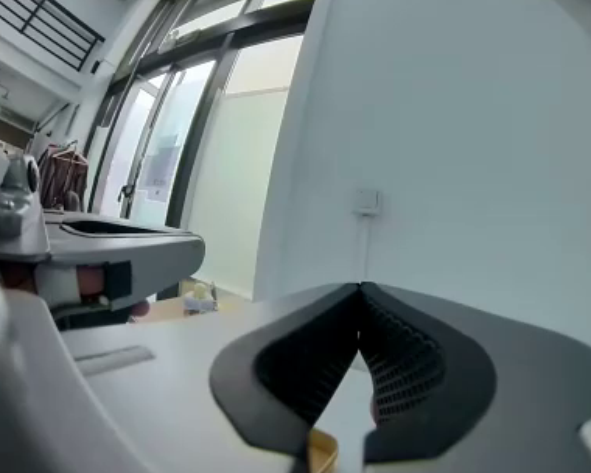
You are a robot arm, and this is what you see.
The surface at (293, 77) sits eighty-five centimetres from the camera.
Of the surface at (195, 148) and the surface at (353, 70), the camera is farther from the surface at (195, 148).
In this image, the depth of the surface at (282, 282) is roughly eighty-four centimetres.
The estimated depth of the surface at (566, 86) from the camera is thirty-five centimetres.
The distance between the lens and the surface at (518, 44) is forty-two centimetres.
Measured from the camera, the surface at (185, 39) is one hundred eighty-nine centimetres away.
